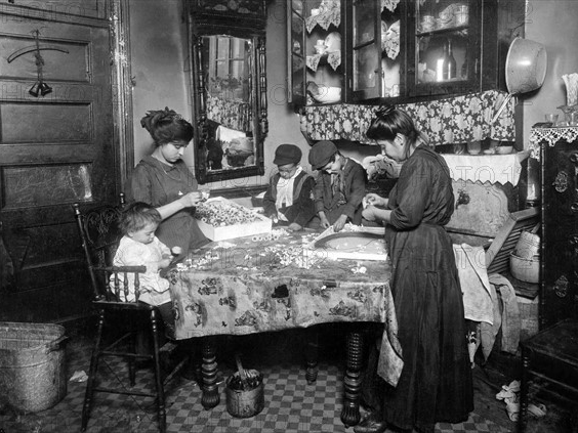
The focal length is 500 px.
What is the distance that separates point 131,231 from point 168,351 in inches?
44.2

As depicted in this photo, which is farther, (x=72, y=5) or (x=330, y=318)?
(x=72, y=5)

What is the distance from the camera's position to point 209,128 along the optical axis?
5.33 metres

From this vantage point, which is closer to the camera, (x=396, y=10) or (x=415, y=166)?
(x=415, y=166)

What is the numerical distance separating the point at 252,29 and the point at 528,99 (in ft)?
9.65

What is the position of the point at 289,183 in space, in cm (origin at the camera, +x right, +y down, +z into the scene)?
(1, -34, 523)

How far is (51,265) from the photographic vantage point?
4.63 m

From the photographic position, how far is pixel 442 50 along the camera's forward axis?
459 centimetres

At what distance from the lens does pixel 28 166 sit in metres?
4.44

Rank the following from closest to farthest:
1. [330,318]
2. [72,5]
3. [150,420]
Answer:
1. [330,318]
2. [150,420]
3. [72,5]

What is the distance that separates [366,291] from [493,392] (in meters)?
1.72

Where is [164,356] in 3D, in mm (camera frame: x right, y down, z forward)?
(-1000, 1127, 3988)

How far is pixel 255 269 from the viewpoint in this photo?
3.12 m

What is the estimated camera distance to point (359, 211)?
16.4 feet

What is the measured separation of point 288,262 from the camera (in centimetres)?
325

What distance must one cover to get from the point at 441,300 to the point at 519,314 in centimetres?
99

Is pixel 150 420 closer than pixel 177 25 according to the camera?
Yes

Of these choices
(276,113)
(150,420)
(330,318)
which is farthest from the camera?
(276,113)

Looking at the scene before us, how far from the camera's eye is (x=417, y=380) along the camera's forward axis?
10.5 feet

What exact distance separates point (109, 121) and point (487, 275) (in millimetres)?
3668

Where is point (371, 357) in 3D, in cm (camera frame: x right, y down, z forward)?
(57, 98, 344)

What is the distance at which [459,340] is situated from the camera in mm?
3215

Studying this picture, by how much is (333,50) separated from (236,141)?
1535 millimetres
